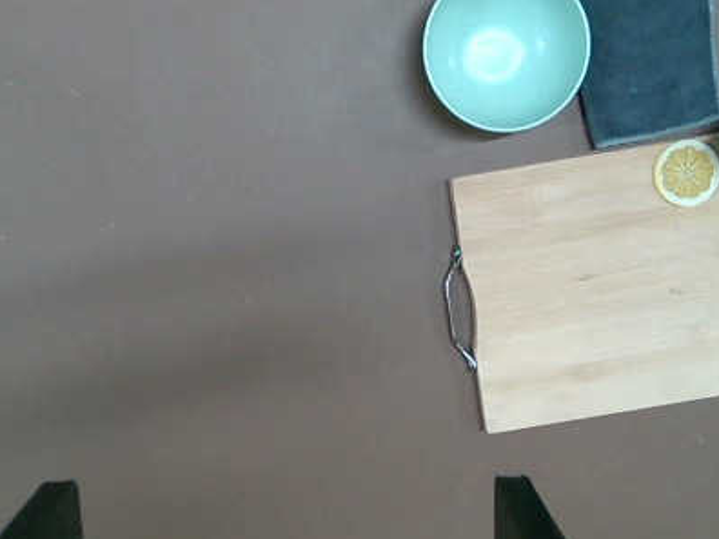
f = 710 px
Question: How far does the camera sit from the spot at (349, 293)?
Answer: 63.1 cm

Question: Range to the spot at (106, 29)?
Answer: 58.0 cm

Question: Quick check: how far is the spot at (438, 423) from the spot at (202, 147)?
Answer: 32.7 cm

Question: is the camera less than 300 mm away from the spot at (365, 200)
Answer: No

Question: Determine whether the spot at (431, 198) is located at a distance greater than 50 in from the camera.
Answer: No

